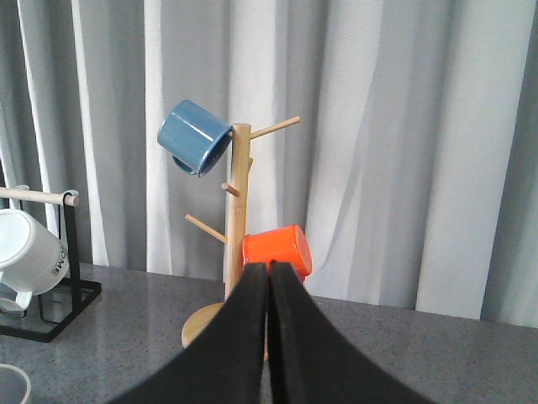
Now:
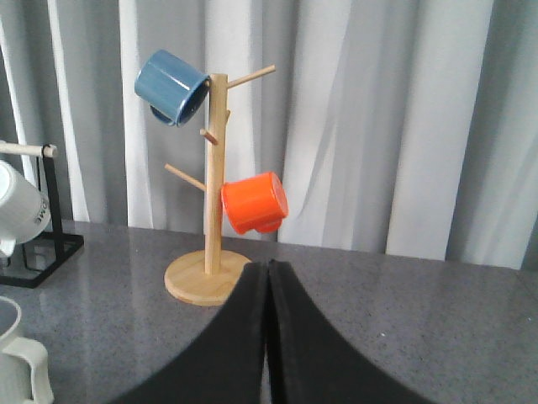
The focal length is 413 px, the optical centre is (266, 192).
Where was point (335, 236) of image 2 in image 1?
[361, 290]
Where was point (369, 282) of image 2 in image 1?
[399, 343]
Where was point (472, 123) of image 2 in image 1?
[508, 174]
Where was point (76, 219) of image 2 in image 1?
[95, 262]
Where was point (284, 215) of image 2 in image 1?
[307, 272]
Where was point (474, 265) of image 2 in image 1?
[513, 327]
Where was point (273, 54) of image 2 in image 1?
[297, 101]
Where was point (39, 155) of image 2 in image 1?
[60, 203]
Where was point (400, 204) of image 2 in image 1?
[431, 257]
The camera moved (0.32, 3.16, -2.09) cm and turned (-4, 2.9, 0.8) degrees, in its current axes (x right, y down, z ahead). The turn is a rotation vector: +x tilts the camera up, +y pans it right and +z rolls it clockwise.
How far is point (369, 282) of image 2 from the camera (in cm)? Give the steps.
In image 1: (399, 343)
Lens distortion: small
Corrected for the turn = (399, 343) rotated by (4, -2.9, -0.8) degrees = (375, 307)
Parallax in y = 307 - 282 = 25 px
Pixels from centre = 307 - 192 = 115 px
Depth = (focal length × move down - pixels from centre × move ahead) / parallax = (413 × 3.16 - 115 × (-2.09)) / 25 = (1305.08 - (-240.35)) / 25 = 1545.43 / 25 = 61.8 cm
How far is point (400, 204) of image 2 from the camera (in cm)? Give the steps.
In image 1: (431, 257)
Lens distortion: small
Corrected for the turn = (431, 257) rotated by (4, -2.9, -0.8) degrees = (407, 225)
Parallax in y = 225 - 204 = 21 px
Pixels from centre = 225 - 192 = 33 px
Depth = (focal length × move down - pixels from centre × move ahead) / parallax = (413 × 3.16 - 33 × (-2.09)) / 21 = (1305.08 - (-68.97)) / 21 = 1374.05 / 21 = 65.4 cm
